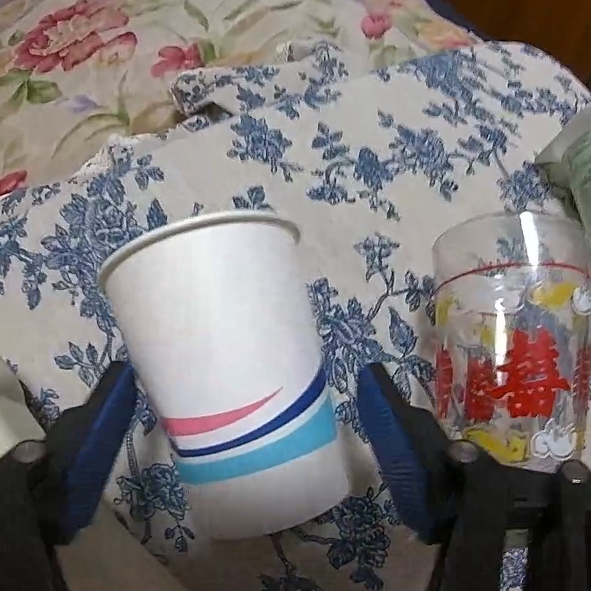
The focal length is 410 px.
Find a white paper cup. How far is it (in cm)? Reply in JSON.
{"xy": [209, 297], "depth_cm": 10.3}
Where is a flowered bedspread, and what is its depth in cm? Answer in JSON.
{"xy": [376, 161], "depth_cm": 19.2}
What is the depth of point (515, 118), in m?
0.202
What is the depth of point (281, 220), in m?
0.121
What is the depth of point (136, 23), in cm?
69.8
